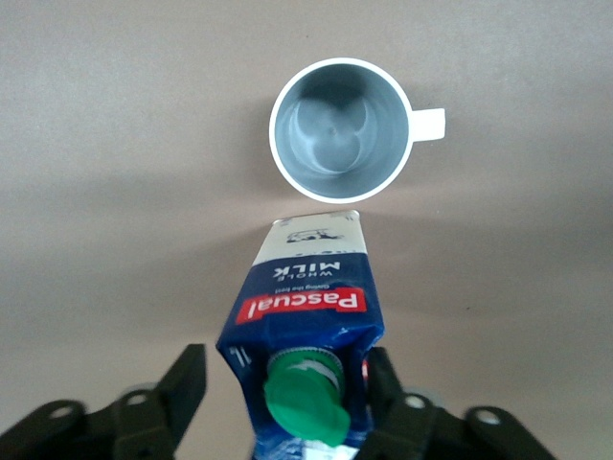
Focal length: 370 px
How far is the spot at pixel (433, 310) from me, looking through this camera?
349 mm or so.

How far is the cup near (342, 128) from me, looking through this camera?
302 mm or so.

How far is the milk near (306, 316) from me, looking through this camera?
140 mm or so.

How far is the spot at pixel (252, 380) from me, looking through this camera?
136 mm or so.

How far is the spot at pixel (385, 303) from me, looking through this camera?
347 mm or so.

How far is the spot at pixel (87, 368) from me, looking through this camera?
375 mm or so.

